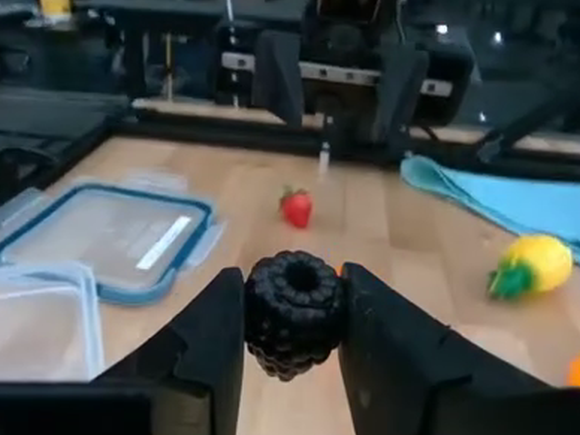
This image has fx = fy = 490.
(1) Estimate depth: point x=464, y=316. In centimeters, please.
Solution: About 40 cm
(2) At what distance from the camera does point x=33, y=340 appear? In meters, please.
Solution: About 0.33 m
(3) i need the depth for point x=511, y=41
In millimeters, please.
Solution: About 3365 mm
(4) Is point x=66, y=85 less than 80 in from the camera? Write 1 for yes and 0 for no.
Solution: 0
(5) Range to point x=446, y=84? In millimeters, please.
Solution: About 364 mm
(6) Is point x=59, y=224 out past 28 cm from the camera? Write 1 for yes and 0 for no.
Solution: 1
